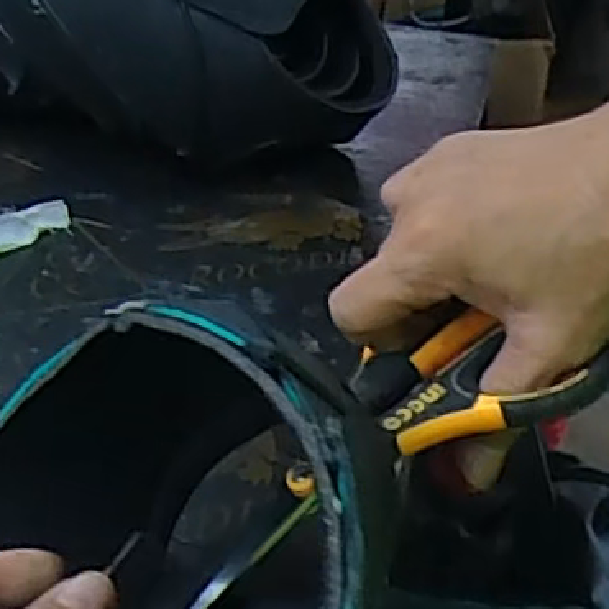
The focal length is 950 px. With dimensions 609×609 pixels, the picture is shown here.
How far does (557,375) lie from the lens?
1.013 feet

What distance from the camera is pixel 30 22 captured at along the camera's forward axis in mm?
490

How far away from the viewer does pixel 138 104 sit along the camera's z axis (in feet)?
1.667

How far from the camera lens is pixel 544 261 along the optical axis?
29.8 cm

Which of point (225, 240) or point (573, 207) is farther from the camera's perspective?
point (225, 240)

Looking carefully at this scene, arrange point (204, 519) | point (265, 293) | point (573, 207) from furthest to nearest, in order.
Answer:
1. point (265, 293)
2. point (204, 519)
3. point (573, 207)

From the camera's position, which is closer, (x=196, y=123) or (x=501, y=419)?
(x=501, y=419)

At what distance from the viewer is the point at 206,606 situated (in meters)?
0.289

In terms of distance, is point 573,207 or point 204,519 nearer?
point 573,207

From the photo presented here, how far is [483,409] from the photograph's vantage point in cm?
31.1

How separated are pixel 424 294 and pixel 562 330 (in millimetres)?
44

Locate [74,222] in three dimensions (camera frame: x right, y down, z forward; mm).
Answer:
(-124, -44, 505)

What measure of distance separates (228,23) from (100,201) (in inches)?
4.80

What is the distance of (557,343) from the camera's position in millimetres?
305

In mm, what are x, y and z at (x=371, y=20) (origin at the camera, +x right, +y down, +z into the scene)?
(39, -163, 542)

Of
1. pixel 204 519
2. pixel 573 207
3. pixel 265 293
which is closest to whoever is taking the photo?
pixel 573 207

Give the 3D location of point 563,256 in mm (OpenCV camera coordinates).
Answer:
(79, -15, 297)

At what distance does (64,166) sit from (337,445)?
1.265 ft

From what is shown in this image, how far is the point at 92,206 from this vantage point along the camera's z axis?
52.4cm

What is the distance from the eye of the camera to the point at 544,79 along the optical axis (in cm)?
183.5

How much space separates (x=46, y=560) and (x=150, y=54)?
29.8 cm

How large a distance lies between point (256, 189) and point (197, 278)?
82mm

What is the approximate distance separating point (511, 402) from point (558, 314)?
0.032 meters
